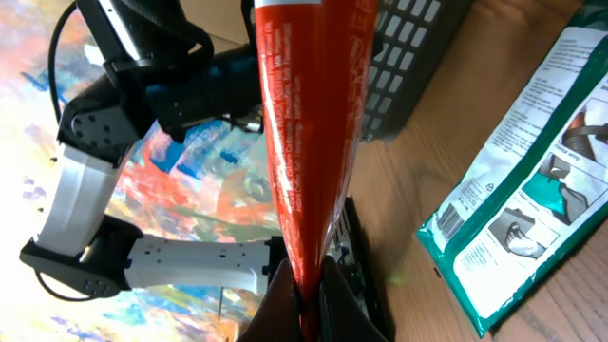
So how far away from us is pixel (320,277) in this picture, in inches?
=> 3.3
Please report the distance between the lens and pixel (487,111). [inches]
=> 13.8
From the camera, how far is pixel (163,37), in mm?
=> 240
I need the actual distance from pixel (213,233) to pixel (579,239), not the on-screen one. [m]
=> 1.080
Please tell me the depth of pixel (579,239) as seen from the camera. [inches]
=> 8.9
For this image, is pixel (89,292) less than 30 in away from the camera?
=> yep
